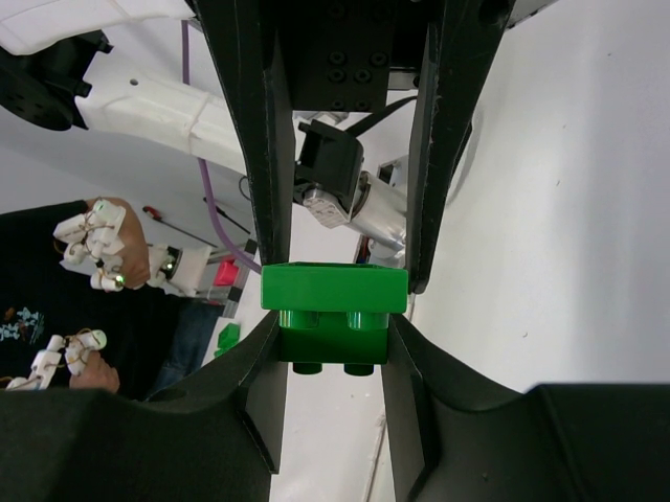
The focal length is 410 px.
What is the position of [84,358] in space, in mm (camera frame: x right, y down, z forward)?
(-606, 240, 956)

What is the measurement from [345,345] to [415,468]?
0.047 metres

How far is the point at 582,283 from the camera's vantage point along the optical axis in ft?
1.000

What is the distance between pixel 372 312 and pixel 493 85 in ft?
1.473

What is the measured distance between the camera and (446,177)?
12.1 cm

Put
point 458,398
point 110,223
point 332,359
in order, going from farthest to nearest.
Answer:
1. point 110,223
2. point 332,359
3. point 458,398

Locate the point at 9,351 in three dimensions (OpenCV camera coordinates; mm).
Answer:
(-755, 218, 924)

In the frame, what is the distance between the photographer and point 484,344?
0.354m

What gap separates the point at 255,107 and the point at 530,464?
0.351 ft

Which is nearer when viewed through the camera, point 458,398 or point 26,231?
point 458,398

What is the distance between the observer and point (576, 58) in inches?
15.34

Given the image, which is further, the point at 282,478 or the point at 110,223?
the point at 110,223

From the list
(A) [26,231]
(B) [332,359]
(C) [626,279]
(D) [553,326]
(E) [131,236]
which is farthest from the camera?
(A) [26,231]

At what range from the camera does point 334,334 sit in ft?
0.407

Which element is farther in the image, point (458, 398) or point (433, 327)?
point (433, 327)

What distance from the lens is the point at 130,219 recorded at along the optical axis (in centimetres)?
91.1

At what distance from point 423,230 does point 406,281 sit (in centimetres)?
2.0

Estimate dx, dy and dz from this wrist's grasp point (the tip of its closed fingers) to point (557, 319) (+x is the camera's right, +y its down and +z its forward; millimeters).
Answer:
(166, 27, 161)

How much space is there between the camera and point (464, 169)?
460 mm

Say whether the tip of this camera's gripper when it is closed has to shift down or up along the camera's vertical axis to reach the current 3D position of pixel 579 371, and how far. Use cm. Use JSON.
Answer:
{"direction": "down", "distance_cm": 5.9}

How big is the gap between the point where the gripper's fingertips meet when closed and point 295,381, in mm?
445

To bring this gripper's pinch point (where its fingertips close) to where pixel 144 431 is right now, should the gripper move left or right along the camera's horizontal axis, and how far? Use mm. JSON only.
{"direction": "left", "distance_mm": 18}

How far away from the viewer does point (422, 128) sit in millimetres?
120

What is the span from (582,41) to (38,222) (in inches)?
45.38

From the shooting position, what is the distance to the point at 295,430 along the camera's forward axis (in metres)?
0.521

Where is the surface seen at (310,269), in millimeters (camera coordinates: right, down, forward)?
(-9, 4, 116)

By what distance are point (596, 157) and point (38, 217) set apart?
1.163 metres
